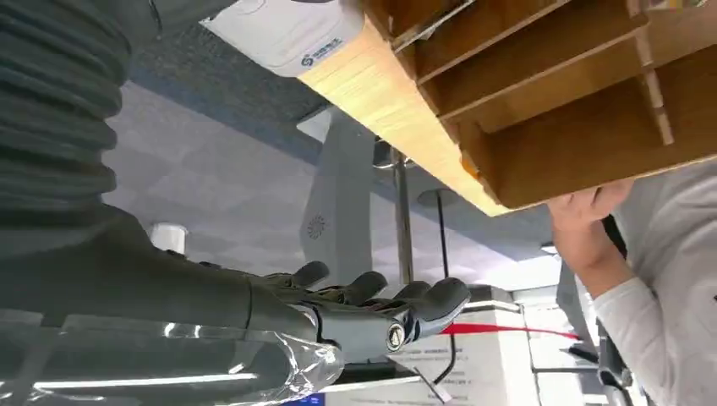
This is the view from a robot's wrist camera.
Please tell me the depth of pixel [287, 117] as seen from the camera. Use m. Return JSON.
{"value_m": 1.57}
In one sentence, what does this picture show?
A dark robotic hand with several fingers reaches across an indoor room with a grey floor, while a person in a light top holds on to a wooden compartmented object at the upper right.
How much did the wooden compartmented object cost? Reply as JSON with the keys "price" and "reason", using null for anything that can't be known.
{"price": null, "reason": "The photo doesn't show what the wooden object cost, so I can't tell."}
